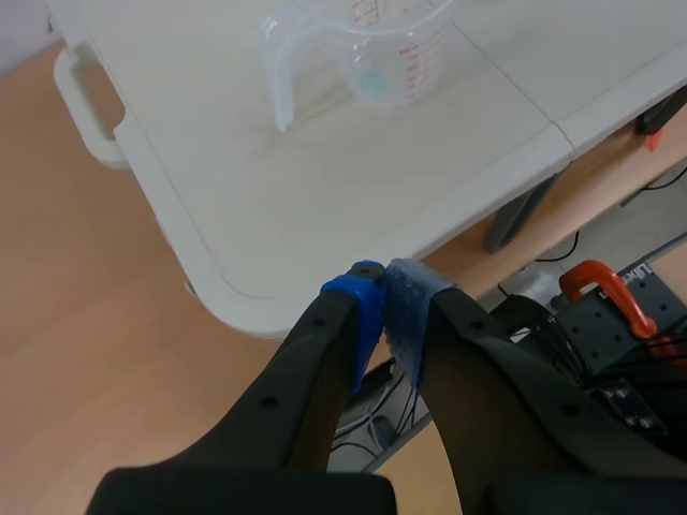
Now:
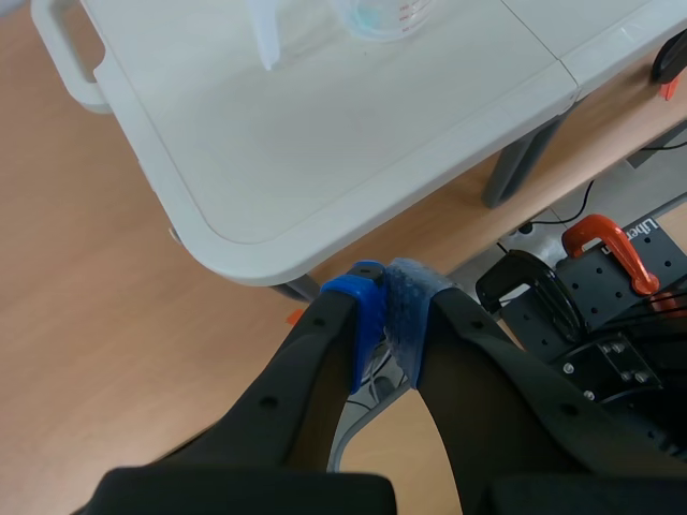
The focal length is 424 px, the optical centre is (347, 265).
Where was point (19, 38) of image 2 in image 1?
[33, 88]
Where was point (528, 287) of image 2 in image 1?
[529, 330]
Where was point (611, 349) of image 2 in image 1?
[614, 393]
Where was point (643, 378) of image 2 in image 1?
[648, 423]
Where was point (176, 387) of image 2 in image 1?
[178, 434]
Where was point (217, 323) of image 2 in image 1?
[221, 368]
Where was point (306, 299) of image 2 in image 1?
hidden
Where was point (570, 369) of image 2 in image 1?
hidden
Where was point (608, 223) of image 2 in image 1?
[603, 268]
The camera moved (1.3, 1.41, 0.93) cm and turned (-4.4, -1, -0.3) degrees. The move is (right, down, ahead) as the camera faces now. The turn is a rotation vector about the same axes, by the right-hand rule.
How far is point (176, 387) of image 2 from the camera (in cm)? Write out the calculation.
Match in image 1: (178, 434)
Lens distortion: small
Without the rotation = (178, 434) rotated by (4.4, 1, 0.3) degrees = (190, 396)
Parallax in x = 190 - 176 = 14 px
Pixels from centre = 190 - 347 = -157 px
Depth = (focal length * move right - pixels from centre * move ahead) / parallax = (424 * 1.3 - (-157) * 0.93) / 14 = (551.2 - (-146.01)) / 14 = 697.21 / 14 = 49.8 cm
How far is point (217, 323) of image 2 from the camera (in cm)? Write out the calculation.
Match in image 1: (221, 368)
Lens distortion: small
Without the rotation = (221, 368) rotated by (4.4, 1, 0.3) degrees = (230, 333)
Parallax in x = 230 - 217 = 13 px
Pixels from centre = 230 - 347 = -117 px
Depth = (focal length * move right - pixels from centre * move ahead) / parallax = (424 * 1.3 - (-117) * 0.93) / 13 = (551.2 - (-108.81)) / 13 = 660.01 / 13 = 50.8 cm
